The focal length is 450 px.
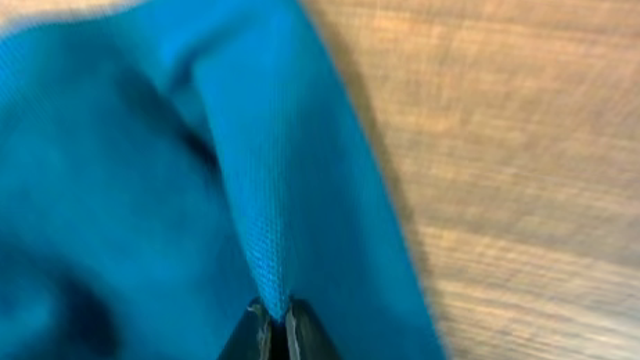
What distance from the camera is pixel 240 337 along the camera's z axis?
0.241 ft

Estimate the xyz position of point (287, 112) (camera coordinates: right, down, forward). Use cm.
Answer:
(-0.9, -1.7, 11.3)

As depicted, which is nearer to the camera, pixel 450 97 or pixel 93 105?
pixel 93 105

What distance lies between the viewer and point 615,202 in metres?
0.12

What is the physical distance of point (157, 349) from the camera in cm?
10.5

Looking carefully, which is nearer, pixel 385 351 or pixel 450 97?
pixel 385 351

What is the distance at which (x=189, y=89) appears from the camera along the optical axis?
0.412ft

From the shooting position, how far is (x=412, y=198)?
0.13m

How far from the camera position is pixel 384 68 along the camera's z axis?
139mm

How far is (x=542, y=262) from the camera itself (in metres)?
0.12

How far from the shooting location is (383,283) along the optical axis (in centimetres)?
11.2

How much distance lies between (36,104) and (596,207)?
0.15m

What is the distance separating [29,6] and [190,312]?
0.14 metres

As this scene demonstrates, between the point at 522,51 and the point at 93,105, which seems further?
the point at 522,51

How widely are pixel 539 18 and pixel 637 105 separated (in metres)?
0.04

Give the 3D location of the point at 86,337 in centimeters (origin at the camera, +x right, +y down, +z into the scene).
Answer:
(-5.5, 3.7, 10.4)

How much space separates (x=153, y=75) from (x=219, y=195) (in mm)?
43

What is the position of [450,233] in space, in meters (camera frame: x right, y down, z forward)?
(0.035, 0.014, 0.126)

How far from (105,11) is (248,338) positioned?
4.38 inches

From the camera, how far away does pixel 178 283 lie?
0.11 m

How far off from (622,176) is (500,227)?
0.04 metres
